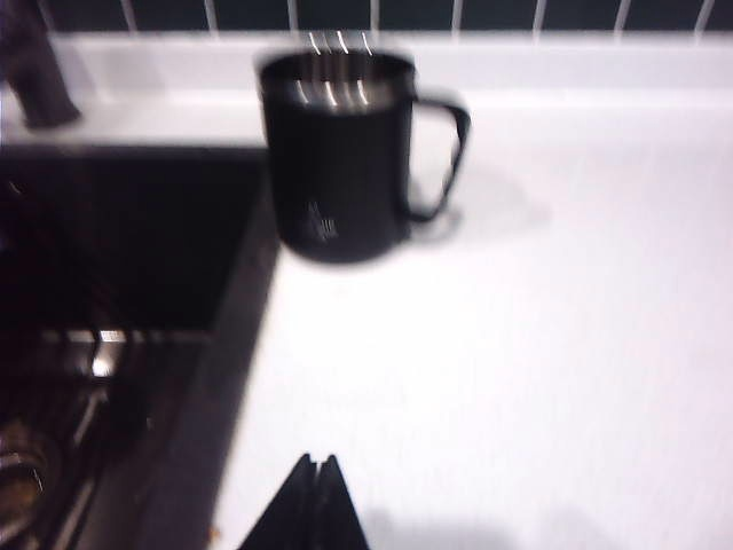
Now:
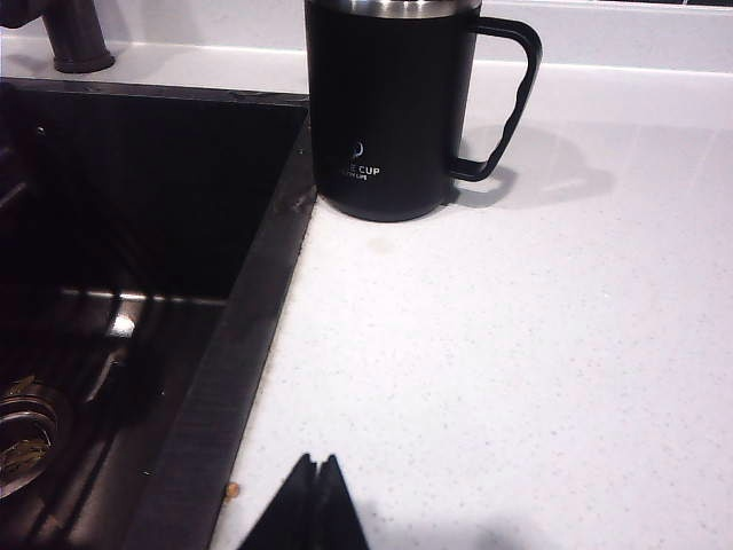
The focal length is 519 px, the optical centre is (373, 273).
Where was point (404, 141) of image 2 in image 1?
[356, 197]
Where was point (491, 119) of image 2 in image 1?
[441, 155]
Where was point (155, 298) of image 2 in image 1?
[134, 335]
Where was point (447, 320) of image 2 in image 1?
[402, 358]
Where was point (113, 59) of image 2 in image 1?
[80, 111]
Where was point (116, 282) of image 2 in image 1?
[95, 324]
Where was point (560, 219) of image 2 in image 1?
[502, 253]
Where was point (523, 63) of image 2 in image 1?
[470, 95]
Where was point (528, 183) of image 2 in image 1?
[474, 218]
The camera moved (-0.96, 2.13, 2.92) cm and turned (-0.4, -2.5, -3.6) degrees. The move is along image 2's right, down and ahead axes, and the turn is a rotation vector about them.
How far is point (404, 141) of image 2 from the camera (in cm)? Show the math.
Match in image 1: (356, 197)
Lens distortion: small
Corrected for the turn = (356, 197) rotated by (0.4, 2.5, 3.6) degrees = (384, 193)
Disparity in y = 193 − 141 = 52 px
Pixels from centre = 193 − 273 = -80 px
Depth = (focal length × move down − pixels from centre × move ahead) / disparity = (519 × 2.13 − (-80) × 2.92) / 52 = (1105.47 − (-233.6)) / 52 = 1339.07 / 52 = 25.8 cm
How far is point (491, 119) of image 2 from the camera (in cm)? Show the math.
Match in image 1: (441, 155)
Lens distortion: small
Corrected for the turn = (441, 155) rotated by (0.4, 2.5, 3.6) degrees = (472, 156)
Disparity in y = 156 − 119 = 37 px
Pixels from centre = 156 − 273 = -117 px
Depth = (focal length × move down − pixels from centre × move ahead) / disparity = (519 × 2.13 − (-117) × 2.92) / 37 = (1105.47 − (-341.64)) / 37 = 1447.11 / 37 = 39.1 cm
